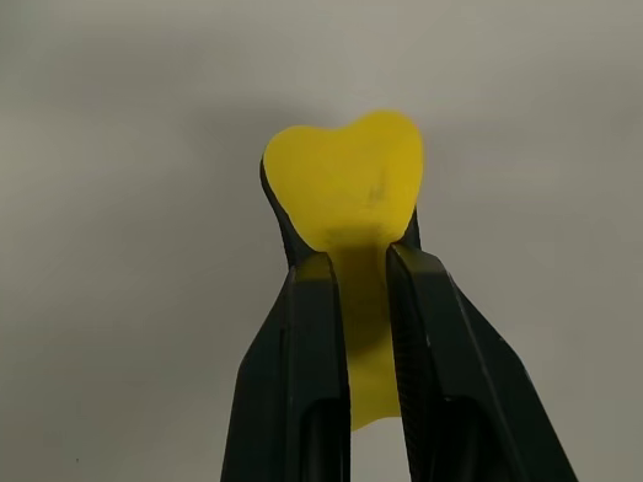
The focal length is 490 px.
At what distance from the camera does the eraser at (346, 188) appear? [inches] 4.1 in
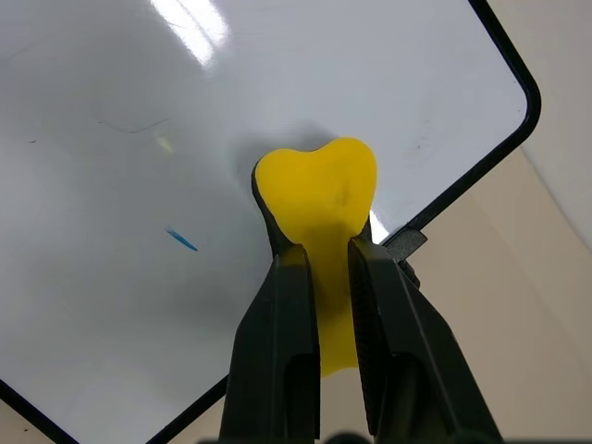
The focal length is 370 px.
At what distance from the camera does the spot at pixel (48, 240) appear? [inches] 4.7 in
